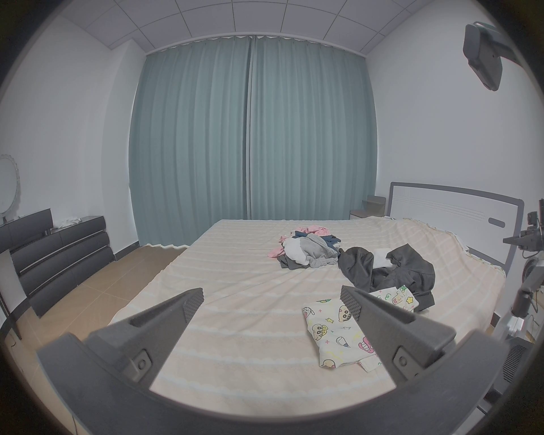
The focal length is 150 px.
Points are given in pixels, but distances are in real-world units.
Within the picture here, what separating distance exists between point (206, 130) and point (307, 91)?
1302 mm

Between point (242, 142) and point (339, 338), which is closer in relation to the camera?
point (339, 338)

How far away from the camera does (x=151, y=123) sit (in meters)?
1.31

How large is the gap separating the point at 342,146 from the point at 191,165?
5.999 ft

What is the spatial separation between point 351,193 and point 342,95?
1.30 m

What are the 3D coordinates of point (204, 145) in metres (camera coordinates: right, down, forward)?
(-0.768, -0.822, 1.483)

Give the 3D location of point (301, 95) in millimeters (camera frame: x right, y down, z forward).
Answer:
(361, -1463, 1431)

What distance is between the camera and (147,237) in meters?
1.68

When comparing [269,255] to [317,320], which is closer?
[317,320]

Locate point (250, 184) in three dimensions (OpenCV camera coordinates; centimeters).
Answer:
(-23.2, -36.7, 161.2)

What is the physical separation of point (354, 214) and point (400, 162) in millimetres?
863

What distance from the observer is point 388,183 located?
1533 mm

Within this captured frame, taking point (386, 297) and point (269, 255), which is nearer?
point (386, 297)

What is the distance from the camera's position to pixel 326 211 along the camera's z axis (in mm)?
1792

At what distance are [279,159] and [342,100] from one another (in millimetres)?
1182

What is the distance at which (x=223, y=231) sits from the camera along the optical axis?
44.48 inches

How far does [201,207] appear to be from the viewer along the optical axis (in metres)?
1.67

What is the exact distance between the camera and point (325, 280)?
538 millimetres

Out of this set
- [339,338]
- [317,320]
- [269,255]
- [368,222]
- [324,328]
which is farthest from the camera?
[368,222]

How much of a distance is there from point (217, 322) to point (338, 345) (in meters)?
0.31

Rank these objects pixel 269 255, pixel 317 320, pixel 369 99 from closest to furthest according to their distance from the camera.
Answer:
pixel 317 320
pixel 269 255
pixel 369 99

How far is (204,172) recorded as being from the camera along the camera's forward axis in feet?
5.13

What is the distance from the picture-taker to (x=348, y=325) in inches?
11.57
